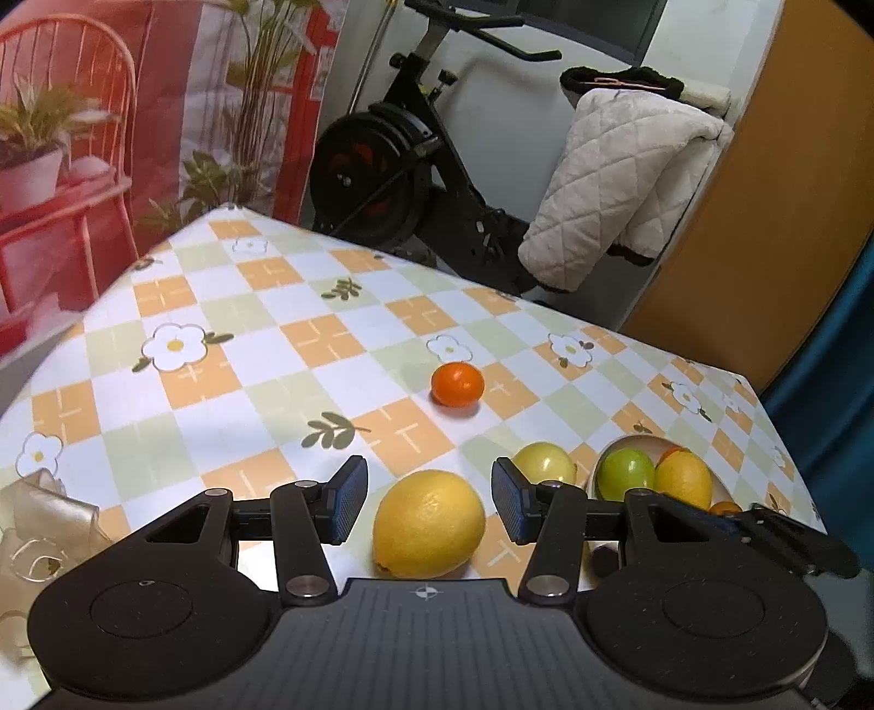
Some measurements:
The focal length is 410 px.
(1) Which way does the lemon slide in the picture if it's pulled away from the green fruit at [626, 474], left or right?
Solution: left
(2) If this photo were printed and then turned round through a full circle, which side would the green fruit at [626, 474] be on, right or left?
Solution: right
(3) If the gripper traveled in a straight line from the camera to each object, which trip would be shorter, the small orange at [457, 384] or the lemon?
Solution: the lemon
